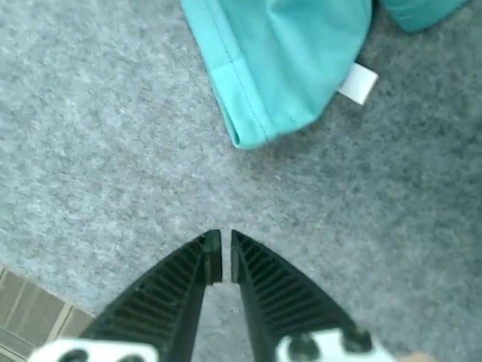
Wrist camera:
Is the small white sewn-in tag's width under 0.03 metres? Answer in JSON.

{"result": true}

